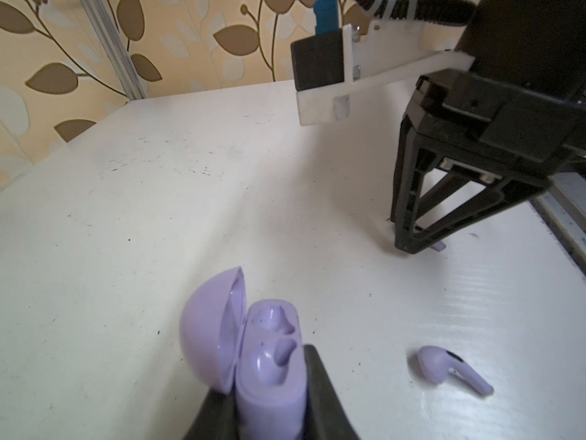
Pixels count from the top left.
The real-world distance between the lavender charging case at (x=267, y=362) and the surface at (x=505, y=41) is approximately 15.5cm.
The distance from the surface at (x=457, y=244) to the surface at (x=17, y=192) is 58.3cm.
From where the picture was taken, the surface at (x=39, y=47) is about 44.9cm away.
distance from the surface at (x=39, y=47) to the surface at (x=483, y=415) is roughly 79.8cm
